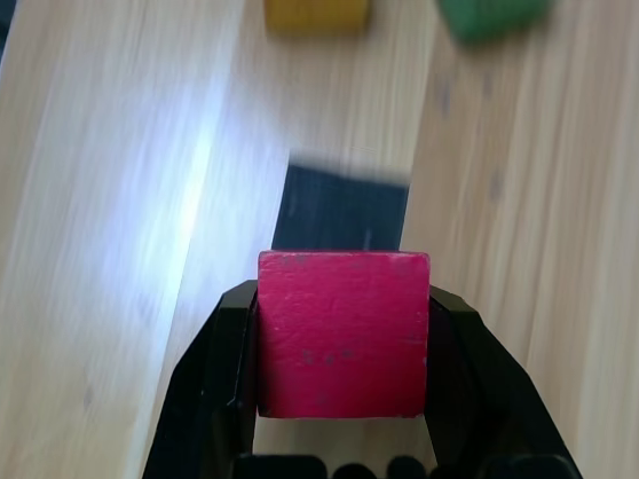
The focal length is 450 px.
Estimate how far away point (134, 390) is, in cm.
16.6
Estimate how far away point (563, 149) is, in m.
0.18
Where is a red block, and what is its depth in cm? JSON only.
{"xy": [344, 332], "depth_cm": 10.5}
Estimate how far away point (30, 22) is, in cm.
18.4
